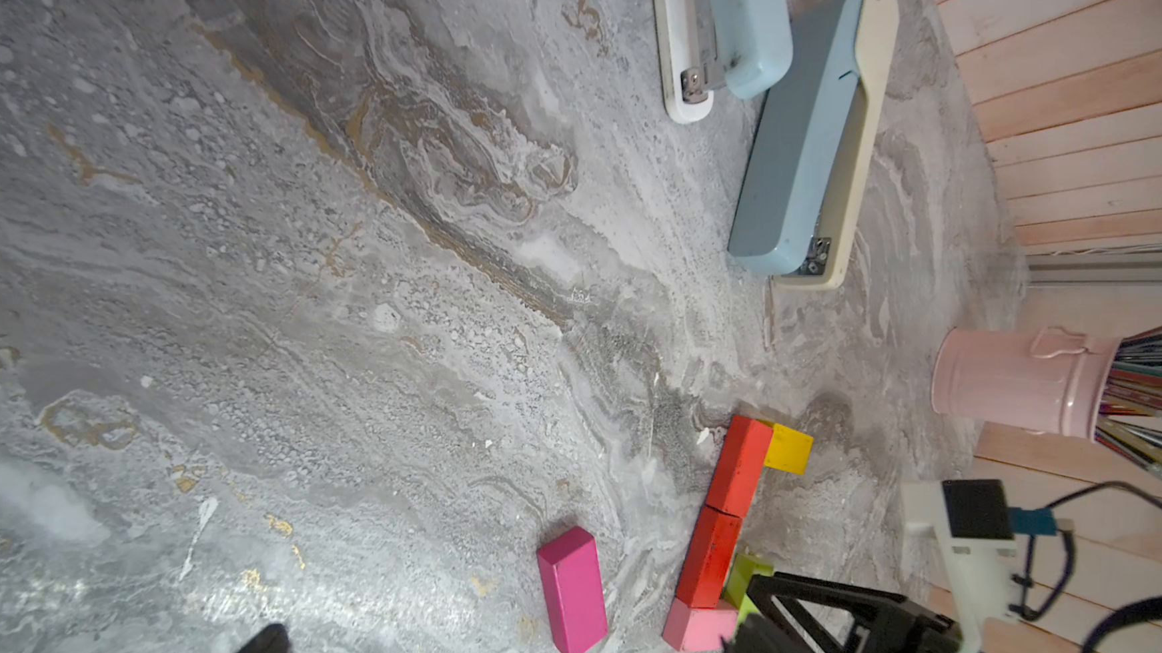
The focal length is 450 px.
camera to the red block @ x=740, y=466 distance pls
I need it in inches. Approx. 11 inches.
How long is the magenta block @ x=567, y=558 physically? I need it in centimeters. Approx. 6 centimeters.
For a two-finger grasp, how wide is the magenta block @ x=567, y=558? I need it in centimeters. Approx. 3 centimeters.
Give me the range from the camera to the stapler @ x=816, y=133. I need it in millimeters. Approx. 238 millimeters.
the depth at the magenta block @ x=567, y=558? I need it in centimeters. Approx. 22 centimeters.
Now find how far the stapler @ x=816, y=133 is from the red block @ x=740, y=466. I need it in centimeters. Approx. 18 centimeters.
